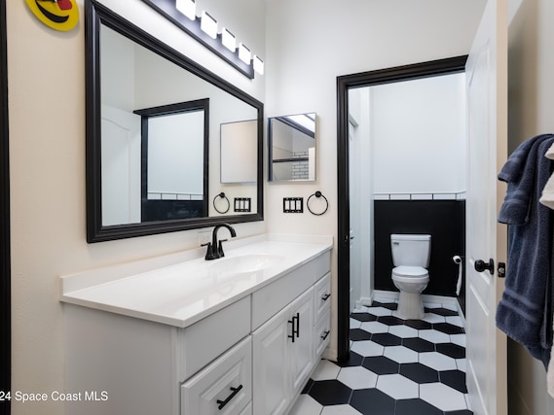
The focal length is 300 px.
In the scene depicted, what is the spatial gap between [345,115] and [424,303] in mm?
2340

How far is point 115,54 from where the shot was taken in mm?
1233

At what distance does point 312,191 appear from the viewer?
2.20m

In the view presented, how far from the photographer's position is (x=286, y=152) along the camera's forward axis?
2266 mm

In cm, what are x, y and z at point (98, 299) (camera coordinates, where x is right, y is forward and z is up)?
(-56, 97, -29)

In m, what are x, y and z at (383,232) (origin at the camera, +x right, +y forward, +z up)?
(1.22, 3.40, -0.29)

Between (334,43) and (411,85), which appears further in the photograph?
(411,85)

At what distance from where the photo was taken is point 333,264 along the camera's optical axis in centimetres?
212

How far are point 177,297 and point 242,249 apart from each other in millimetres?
972

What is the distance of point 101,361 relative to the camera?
0.97 meters

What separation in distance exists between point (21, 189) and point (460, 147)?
3.39 meters

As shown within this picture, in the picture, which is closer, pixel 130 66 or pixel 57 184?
pixel 57 184

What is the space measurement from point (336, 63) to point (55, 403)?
2309 millimetres

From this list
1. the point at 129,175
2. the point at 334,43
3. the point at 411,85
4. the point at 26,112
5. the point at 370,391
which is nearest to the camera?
the point at 26,112

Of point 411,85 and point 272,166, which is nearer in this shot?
point 272,166

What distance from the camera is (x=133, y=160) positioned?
131 centimetres

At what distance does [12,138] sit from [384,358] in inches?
92.9

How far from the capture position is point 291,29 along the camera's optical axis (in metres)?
2.25

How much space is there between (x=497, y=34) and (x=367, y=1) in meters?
1.24

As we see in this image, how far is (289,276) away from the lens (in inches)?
57.8

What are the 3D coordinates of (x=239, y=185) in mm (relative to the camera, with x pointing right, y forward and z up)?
(-255, 2042, 152)

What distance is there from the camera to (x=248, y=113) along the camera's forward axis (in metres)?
2.14

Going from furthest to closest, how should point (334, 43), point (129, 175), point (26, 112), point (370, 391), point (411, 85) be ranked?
point (411, 85)
point (334, 43)
point (370, 391)
point (129, 175)
point (26, 112)
